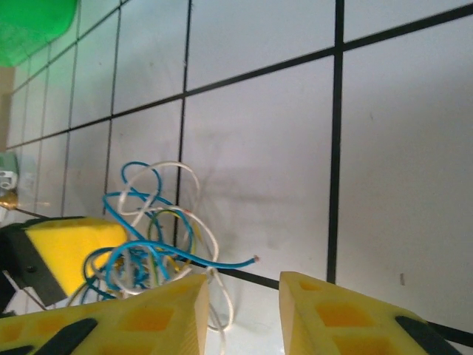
<question>Does the green basket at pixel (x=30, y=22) appear on the left or right relative to the tool tip? Reply in plain English.</question>
<answer>That's left.</answer>
<question>Gripper-frame vertical error to the green basket? Reply in plain English.</question>
<answer>Just 85 mm up.</answer>
<question>How far in front of the tool tip does the green basket sit along the approach axis, ignoring sideways offset? Reply in plain English.</question>
<answer>283 mm forward.</answer>
